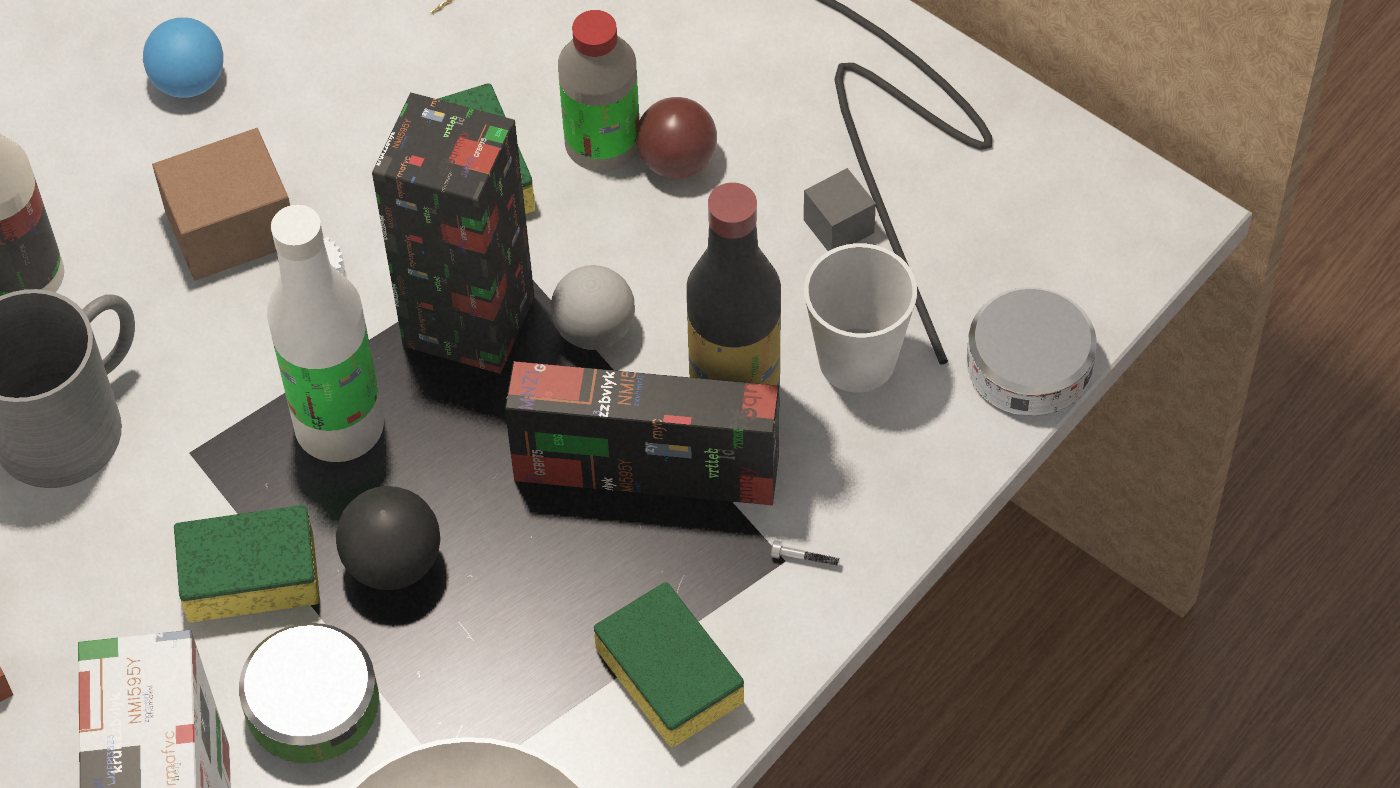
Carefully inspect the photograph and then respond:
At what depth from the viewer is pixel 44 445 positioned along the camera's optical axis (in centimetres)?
204.2

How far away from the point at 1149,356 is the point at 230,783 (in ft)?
2.801

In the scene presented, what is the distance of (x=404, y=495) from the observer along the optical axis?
2.010 m

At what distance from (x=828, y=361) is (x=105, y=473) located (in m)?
0.485

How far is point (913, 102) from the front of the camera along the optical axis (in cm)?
223.6

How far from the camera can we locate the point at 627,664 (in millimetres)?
1976

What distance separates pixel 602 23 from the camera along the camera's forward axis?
6.967 feet

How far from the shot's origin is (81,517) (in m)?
2.075

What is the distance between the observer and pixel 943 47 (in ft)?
7.446

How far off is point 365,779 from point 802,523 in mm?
340

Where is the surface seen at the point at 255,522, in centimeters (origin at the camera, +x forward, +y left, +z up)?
(202.9, 28.6, -8.3)

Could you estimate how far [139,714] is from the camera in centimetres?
182.3

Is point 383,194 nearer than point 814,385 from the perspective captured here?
Yes

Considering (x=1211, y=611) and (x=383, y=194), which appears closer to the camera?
(x=383, y=194)

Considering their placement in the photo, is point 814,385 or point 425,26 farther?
point 425,26

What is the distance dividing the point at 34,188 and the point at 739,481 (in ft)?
1.660

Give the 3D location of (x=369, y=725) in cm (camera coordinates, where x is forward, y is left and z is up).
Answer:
(198.1, 20.7, -20.8)

